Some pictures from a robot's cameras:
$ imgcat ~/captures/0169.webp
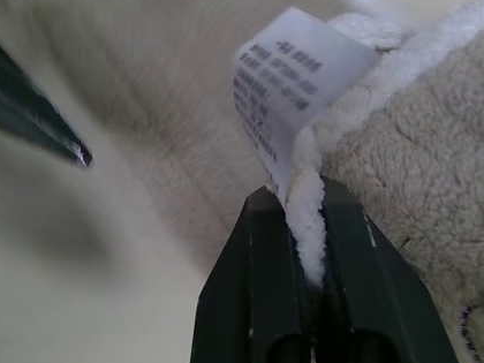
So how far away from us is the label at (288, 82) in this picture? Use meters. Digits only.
0.09

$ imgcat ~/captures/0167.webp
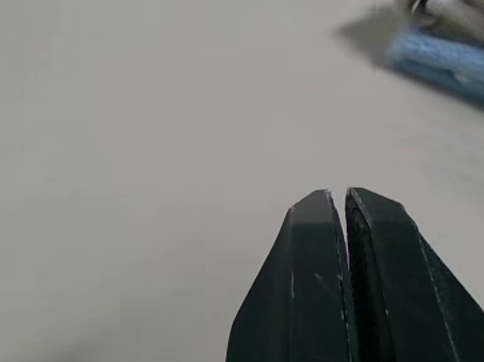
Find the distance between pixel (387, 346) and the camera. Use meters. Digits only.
0.06

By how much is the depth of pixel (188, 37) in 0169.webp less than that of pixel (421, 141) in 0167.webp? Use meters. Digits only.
0.11

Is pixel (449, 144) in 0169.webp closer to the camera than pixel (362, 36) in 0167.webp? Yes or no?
yes

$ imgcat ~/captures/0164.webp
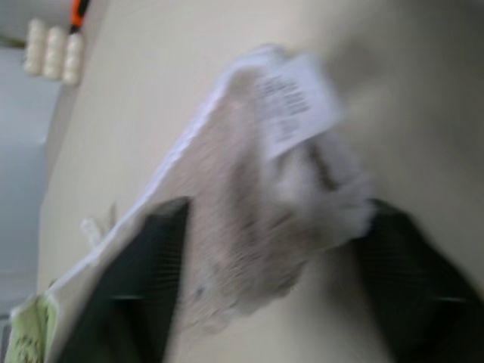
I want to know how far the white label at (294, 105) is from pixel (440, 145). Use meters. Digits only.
0.04

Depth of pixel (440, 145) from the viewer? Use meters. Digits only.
0.07

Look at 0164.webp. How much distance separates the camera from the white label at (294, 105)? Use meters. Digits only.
0.09

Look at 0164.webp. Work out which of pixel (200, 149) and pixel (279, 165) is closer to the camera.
pixel (279, 165)

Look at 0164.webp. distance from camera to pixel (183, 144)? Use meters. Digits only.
0.15

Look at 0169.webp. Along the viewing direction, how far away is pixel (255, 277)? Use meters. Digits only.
0.06

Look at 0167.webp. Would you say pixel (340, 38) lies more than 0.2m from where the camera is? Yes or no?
yes

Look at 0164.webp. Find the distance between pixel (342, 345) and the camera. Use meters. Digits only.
0.08

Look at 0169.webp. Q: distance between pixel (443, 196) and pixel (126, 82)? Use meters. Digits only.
0.10

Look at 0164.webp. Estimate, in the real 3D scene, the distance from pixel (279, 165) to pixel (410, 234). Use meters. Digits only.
0.04

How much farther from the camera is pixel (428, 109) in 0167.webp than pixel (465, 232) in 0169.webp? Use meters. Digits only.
0.20

